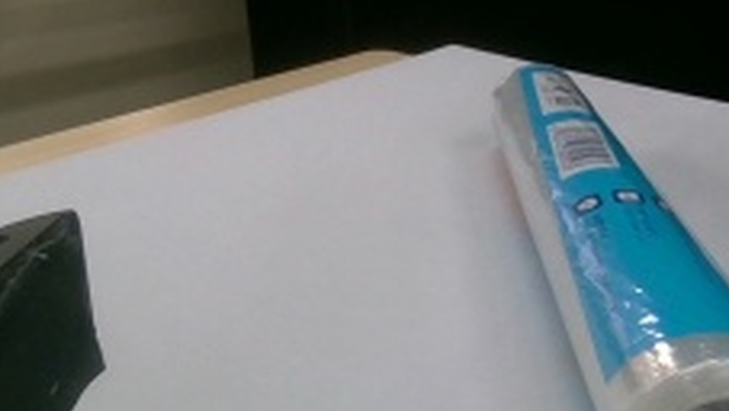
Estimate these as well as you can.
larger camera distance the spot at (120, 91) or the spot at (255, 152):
The spot at (120, 91).
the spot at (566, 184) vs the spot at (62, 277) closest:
The spot at (62, 277).
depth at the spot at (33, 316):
76 mm.
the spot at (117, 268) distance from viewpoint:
331 mm.
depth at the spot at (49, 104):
1606 mm.
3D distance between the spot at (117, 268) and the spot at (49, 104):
1440 mm.
